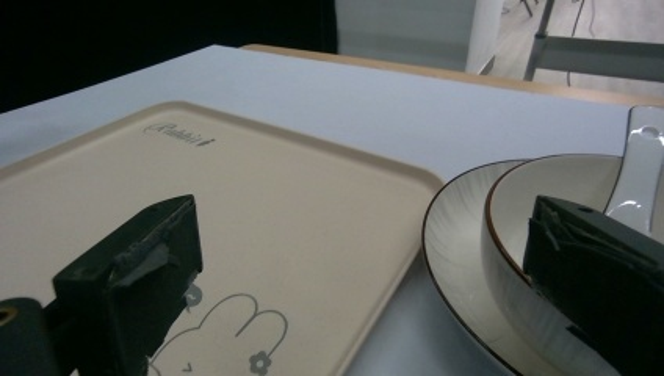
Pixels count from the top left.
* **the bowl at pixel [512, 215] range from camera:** 17 centimetres
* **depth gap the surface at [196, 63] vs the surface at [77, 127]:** 17 centimetres
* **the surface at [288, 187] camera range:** 29 centimetres
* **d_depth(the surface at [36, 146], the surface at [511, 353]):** 23 centimetres
